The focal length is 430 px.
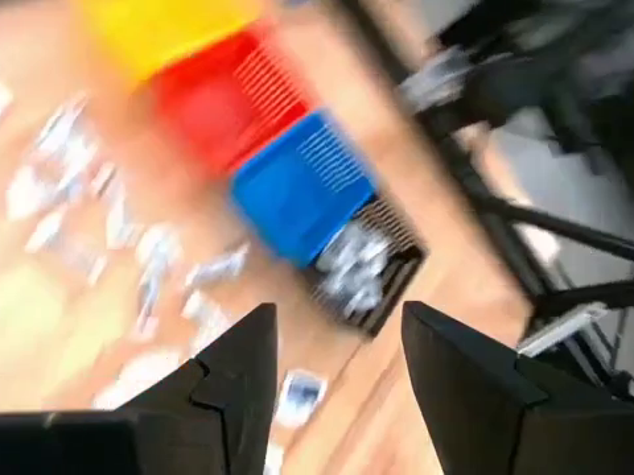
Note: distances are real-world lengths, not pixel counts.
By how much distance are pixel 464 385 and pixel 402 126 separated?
2.072ft

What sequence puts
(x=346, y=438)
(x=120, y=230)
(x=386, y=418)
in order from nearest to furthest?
(x=120, y=230) → (x=346, y=438) → (x=386, y=418)

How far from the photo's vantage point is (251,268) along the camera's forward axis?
447 mm

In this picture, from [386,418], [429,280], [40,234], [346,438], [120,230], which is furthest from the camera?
[429,280]

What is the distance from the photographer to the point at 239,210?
449 mm

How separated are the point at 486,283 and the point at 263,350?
674 millimetres

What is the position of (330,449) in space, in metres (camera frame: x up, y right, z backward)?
(-0.223, 0.014, -0.447)

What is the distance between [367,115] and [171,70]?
0.311 meters

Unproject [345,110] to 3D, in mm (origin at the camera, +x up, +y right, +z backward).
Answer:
(177, 38, -597)

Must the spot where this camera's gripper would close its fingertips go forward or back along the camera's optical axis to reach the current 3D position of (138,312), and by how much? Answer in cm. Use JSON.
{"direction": "forward", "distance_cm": 25.8}

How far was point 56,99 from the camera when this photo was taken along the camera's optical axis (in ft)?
1.222

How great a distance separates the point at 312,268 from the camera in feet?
1.597

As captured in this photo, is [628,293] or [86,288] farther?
[628,293]

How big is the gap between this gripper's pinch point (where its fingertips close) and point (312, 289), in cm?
35.7

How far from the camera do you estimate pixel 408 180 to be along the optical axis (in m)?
0.643

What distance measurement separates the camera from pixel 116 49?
392 millimetres

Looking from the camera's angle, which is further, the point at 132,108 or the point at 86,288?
the point at 132,108

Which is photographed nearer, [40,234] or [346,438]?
[40,234]

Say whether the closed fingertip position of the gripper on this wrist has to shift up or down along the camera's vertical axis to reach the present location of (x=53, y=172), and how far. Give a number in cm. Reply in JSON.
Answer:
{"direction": "up", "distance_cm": 7.6}

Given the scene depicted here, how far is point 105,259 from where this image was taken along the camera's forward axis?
0.363m

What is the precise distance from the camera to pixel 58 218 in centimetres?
35.0

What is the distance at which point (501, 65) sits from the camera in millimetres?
583

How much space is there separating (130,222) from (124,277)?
5.2 cm

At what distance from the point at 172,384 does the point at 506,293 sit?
0.738m

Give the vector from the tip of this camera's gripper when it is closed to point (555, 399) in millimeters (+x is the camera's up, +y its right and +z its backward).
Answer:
(-2, 28, 50)

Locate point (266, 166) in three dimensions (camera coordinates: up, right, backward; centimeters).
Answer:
(8.1, -5.9, -49.1)

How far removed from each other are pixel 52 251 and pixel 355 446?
362 millimetres
